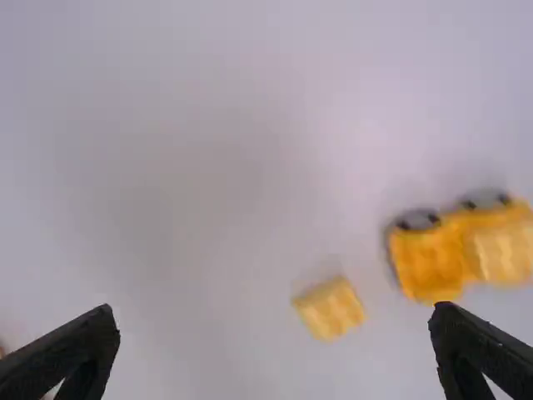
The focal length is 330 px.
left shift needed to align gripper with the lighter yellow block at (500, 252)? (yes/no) No
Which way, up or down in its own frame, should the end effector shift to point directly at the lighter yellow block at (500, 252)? Down
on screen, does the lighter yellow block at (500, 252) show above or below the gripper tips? Above
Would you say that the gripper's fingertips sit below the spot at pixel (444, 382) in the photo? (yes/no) No
